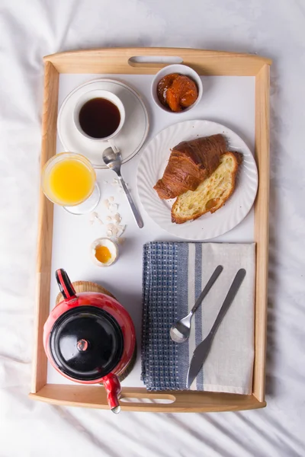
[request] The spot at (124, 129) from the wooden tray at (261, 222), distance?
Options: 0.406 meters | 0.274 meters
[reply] 0.274 meters
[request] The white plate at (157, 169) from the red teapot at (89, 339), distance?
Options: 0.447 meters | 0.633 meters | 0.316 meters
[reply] 0.316 meters
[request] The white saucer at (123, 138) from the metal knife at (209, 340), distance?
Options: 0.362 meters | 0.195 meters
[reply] 0.362 meters
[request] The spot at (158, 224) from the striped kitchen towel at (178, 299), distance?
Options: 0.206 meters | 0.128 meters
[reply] 0.128 meters
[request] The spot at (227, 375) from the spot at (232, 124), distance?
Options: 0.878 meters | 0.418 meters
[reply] 0.418 meters
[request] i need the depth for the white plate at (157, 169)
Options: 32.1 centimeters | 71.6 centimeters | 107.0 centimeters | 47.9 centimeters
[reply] 107.0 centimeters
